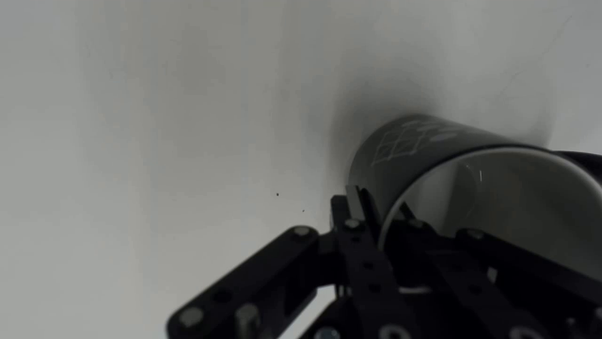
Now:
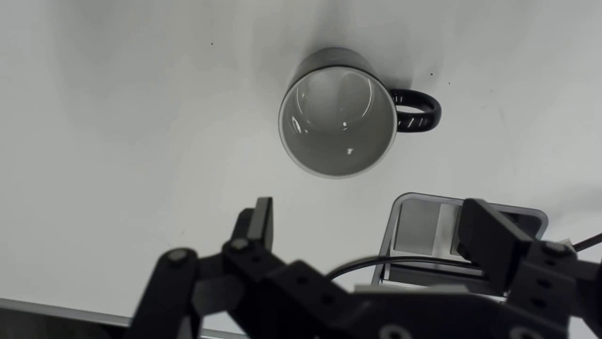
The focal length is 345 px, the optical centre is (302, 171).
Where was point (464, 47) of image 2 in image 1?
[297, 166]
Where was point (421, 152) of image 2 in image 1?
hidden
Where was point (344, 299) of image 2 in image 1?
on the gripper
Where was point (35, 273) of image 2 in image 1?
out of view
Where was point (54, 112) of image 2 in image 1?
out of view
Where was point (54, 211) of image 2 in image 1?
out of view
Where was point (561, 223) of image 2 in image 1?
out of view
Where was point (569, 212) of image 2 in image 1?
out of view
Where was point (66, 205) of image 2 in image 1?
out of view
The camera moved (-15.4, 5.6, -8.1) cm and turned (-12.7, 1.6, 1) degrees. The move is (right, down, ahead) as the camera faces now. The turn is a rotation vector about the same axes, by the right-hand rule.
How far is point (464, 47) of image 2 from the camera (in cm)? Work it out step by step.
In image 1: (297, 166)
Lens distortion: small
With the camera's turn undone = (297, 166) rotated by (12.7, -1.6, -1) degrees = (286, 88)
Disparity in x = 286 − 464 = -178 px
Pixels from centre = 286 − 302 = -16 px
Depth = (focal length × move right − pixels from centre × move ahead) ÷ disparity = (345 × (-15.4) − (-16) × (-8.1)) ÷ (-178) = (-5313 − 129.6) ÷ (-178) = -5442.6 ÷ (-178) = 30.6 cm
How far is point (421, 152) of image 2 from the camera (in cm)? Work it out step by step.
In image 1: hidden, so can't triangulate
Depth ≈ 35.0 cm
